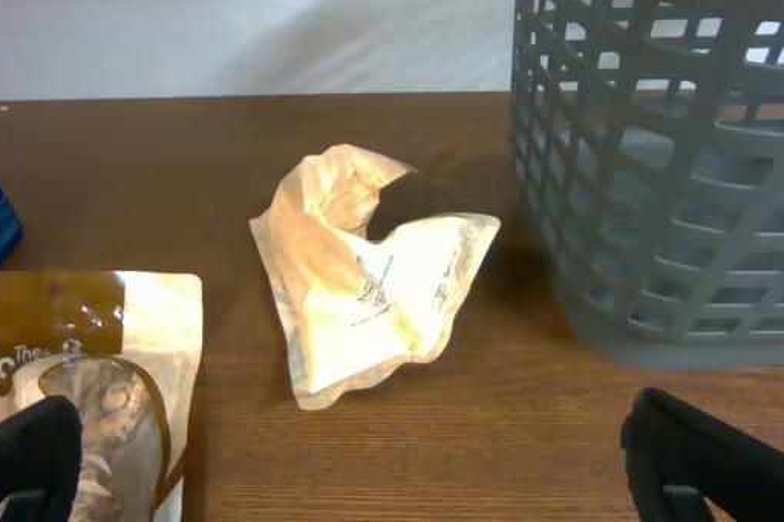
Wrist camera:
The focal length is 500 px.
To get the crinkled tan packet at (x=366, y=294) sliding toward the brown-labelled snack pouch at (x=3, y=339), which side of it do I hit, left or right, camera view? right
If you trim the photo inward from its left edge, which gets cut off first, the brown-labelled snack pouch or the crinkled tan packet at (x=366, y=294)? the brown-labelled snack pouch
